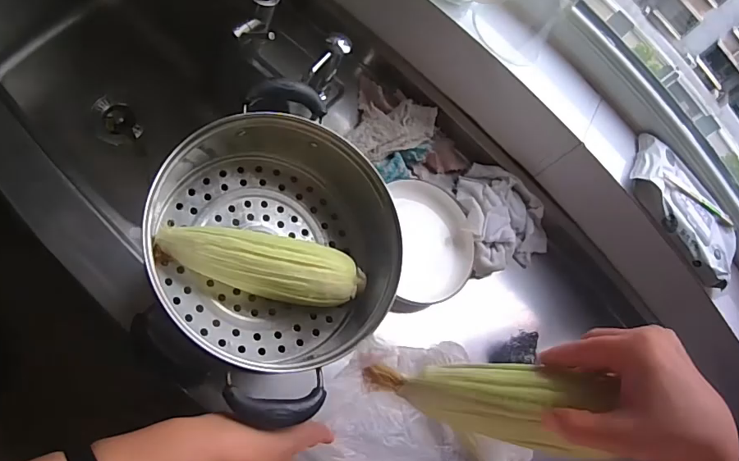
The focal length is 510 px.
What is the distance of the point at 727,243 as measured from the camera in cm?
69.2

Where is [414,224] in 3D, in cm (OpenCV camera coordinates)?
(6.2, -0.8, 70.2)

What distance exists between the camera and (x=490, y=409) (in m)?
0.335

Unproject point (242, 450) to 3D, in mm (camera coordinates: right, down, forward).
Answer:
(-95, 174, 361)

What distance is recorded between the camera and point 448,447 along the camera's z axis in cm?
58.2

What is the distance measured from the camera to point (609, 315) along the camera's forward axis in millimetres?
823

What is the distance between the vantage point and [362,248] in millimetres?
541

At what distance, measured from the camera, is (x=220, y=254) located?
453 millimetres

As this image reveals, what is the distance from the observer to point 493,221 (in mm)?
717

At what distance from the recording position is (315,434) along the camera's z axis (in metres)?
0.444

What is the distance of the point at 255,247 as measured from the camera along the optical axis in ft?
1.497
